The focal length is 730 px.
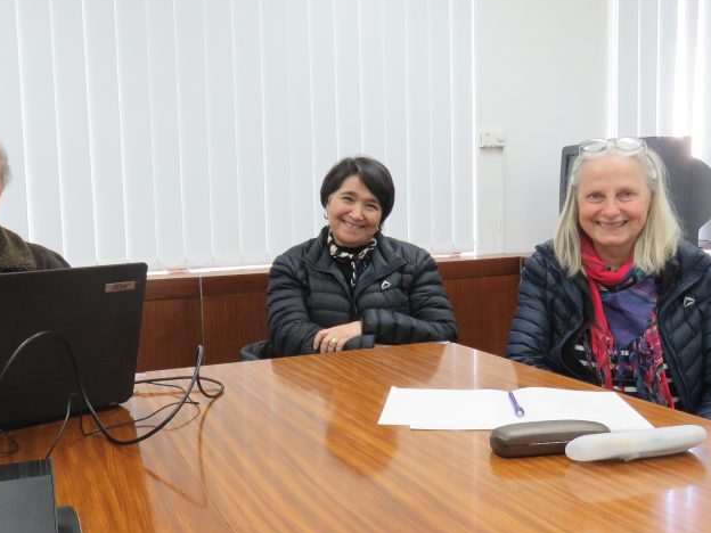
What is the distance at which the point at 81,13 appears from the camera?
2598 mm

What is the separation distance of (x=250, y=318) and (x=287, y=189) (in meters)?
0.56

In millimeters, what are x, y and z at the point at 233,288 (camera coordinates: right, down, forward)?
(-455, 82, 2691)

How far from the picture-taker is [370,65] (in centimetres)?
308

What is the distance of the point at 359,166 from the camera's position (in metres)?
2.40

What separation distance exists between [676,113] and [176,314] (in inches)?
90.6

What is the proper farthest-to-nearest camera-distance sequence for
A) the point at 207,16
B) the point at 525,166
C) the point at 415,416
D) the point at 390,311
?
the point at 525,166 → the point at 207,16 → the point at 390,311 → the point at 415,416

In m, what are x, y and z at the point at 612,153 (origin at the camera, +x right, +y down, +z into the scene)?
(0.65, -0.29, 1.89)

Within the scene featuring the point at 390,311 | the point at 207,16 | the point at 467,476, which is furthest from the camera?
the point at 207,16

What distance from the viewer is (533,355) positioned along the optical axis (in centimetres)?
182

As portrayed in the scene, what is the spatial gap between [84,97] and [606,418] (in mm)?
2193

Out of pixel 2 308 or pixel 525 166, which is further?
pixel 525 166

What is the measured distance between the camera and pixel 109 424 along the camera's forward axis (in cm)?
113

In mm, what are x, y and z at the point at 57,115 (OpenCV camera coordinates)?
(-1072, -543, 2584)

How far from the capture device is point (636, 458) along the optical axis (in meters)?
0.95

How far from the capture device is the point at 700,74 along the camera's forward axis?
314 centimetres

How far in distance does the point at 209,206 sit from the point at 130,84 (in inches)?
21.0

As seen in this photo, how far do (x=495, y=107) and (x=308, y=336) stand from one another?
5.64 ft

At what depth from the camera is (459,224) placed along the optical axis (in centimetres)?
333

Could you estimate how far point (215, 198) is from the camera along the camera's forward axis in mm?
2838

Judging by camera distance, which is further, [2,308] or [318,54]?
[318,54]

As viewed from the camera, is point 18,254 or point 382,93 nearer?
point 18,254

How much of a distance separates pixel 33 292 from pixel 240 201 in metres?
1.93
